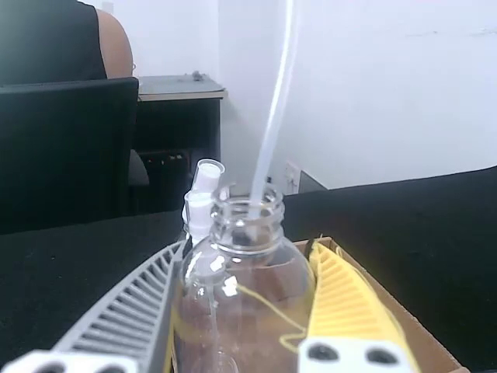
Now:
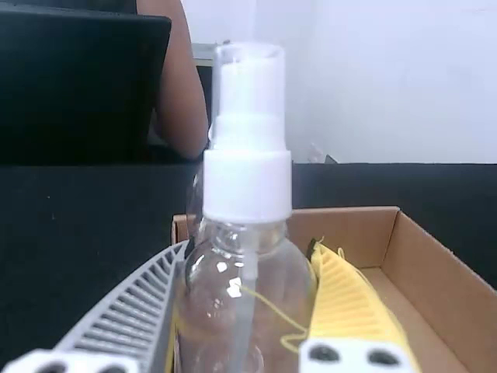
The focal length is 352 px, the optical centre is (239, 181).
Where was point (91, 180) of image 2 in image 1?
[87, 226]
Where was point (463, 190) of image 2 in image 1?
[411, 194]
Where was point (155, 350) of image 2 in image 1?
[154, 350]
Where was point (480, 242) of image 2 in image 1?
[420, 240]
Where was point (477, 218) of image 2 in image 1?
[420, 219]
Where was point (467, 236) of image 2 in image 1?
[409, 236]
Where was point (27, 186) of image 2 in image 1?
[33, 239]
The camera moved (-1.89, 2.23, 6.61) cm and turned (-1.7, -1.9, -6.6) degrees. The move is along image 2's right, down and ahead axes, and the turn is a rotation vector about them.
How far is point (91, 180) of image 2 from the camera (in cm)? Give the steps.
In image 1: (87, 226)
Lens distortion: small
Without the rotation = (87, 226) rotated by (1.7, 1.9, 6.6) degrees = (98, 198)
Shift in y = 198 - 180 = 18 px
Pixels from centre = 198 - 181 = 17 px
Depth = (focal length * move down - pixels from centre * move ahead) / shift = (352 * 2.23 - 17 * 6.61) / 18 = (784.96 - 112.37) / 18 = 672.59 / 18 = 37.4 cm
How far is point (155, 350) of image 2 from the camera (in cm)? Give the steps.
In image 1: (154, 350)
Lens distortion: small
Without the rotation = (154, 350) rotated by (1.7, 1.9, 6.6) degrees = (149, 326)
Shift in y = 326 - 350 = -24 px
Pixels from centre = 326 - 181 = 145 px
Depth = (focal length * move down - pixels from centre * move ahead) / shift = (352 * 2.23 - 145 * 6.61) / (-24) = (784.96 - 958.45) / (-24) = -173.49 / (-24) = 7.2 cm
